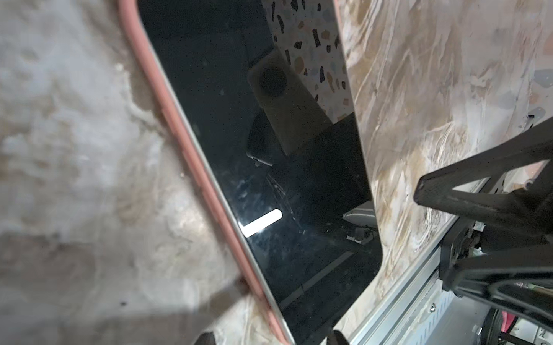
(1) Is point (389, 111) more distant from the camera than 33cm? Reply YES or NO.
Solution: NO
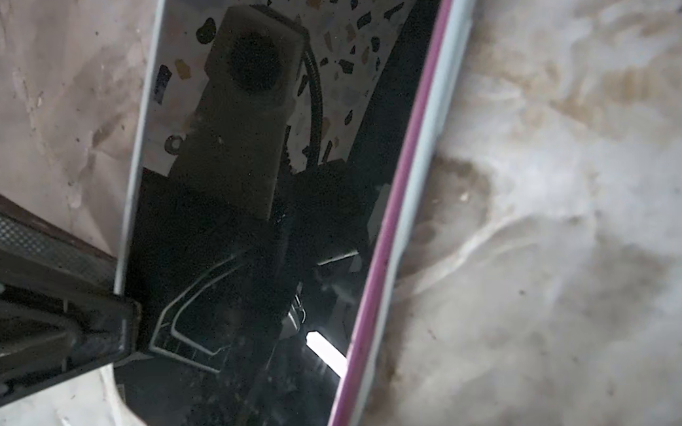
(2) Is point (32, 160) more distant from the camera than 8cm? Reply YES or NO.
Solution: YES
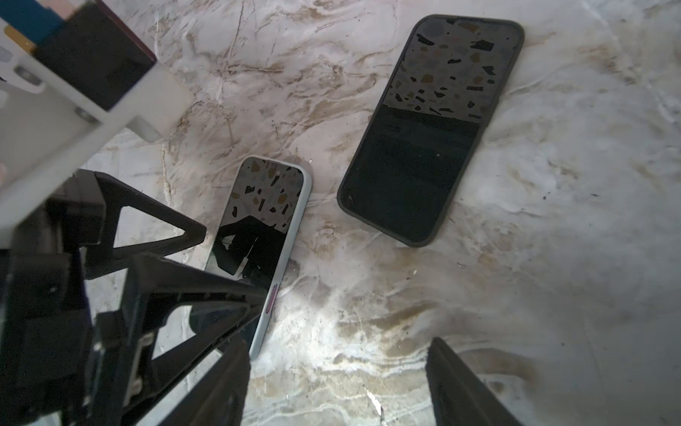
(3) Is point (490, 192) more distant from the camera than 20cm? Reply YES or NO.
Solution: NO
